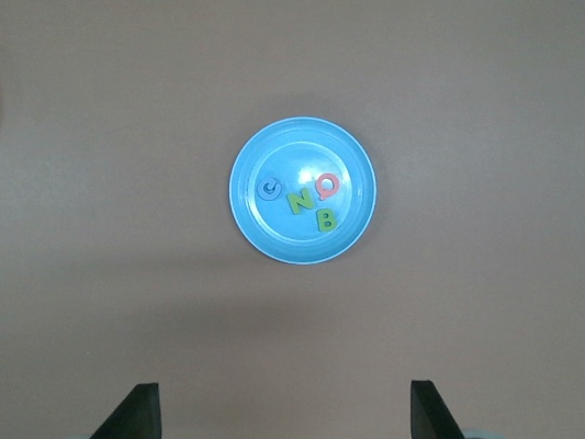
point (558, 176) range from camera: 22.3 inches
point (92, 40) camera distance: 24.0 inches
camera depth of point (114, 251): 24.5 inches
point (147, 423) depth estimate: 5.4 inches
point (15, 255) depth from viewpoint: 25.0 inches
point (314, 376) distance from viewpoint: 23.9 inches
